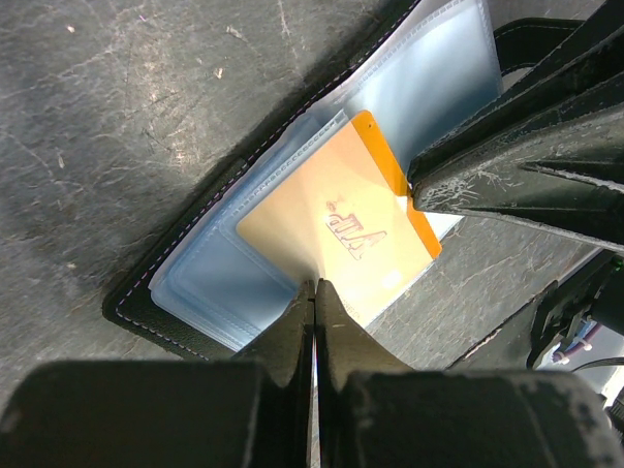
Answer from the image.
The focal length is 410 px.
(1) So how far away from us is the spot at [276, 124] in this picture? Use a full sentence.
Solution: Seen from the camera, the spot at [276, 124] lies at a depth of 12.3 cm.
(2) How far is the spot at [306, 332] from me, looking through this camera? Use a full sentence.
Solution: In this image, the depth of the spot at [306, 332] is roughly 9.8 cm.
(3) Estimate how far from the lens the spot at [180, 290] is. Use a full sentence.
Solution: In camera coordinates, the spot at [180, 290] has a depth of 11.7 cm.
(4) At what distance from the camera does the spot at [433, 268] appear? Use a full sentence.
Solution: Along the camera's viewing axis, the spot at [433, 268] is 21.1 cm out.
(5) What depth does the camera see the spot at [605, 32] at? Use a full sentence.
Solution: As far as I can tell, the spot at [605, 32] is 11.8 cm from the camera.
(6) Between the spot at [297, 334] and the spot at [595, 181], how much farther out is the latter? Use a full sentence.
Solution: The front-to-back separation from the spot at [297, 334] back to the spot at [595, 181] is 3.0 cm.
